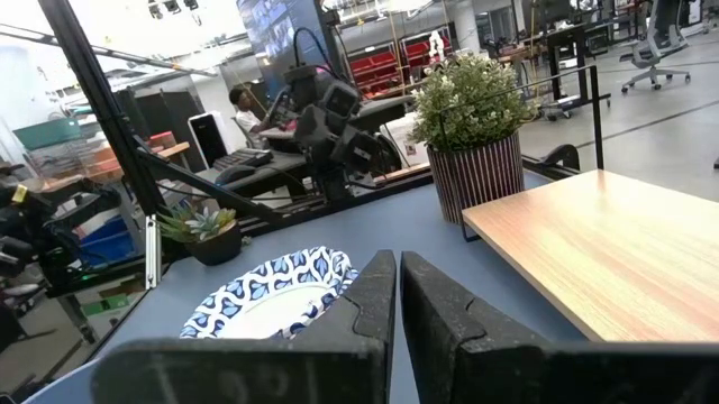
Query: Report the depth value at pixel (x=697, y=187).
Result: That's 1846 mm.
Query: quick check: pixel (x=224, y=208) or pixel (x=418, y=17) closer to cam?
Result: Closer: pixel (x=224, y=208)
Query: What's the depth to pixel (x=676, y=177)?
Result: It's roughly 1991 mm from the lens.
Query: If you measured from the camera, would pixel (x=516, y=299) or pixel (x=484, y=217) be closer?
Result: The nearer one is pixel (x=516, y=299).
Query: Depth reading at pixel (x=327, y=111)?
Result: 589 mm or so.
